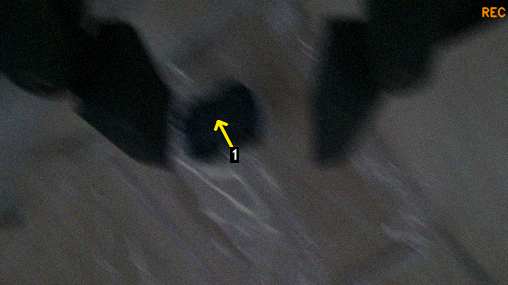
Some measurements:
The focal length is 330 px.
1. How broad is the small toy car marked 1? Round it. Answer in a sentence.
Edge to edge, the small toy car marked 1 spans 0.04 m.
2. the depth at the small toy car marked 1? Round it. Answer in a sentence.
The estimated depth of the small toy car marked 1 from the camera is 0.22 m.
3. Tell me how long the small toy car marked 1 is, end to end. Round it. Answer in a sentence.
The longest measurement of the small toy car marked 1 is around 0.06 m.
